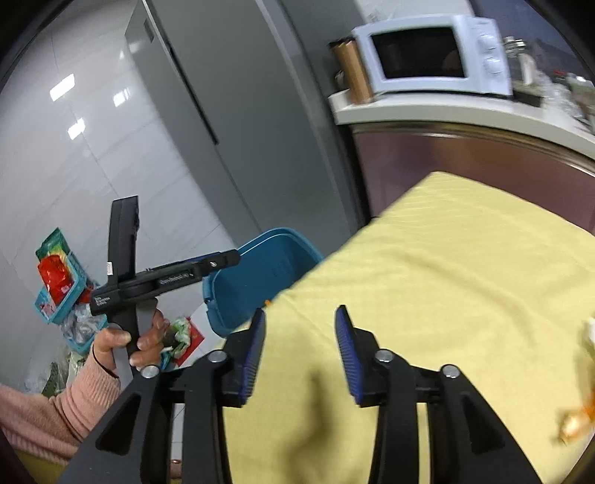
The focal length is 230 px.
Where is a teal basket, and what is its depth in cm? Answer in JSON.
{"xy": [279, 256], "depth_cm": 46.8}
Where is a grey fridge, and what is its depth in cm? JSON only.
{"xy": [238, 77], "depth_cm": 49.1}
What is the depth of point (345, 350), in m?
0.09
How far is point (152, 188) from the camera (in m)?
1.01
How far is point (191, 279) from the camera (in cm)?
21.8
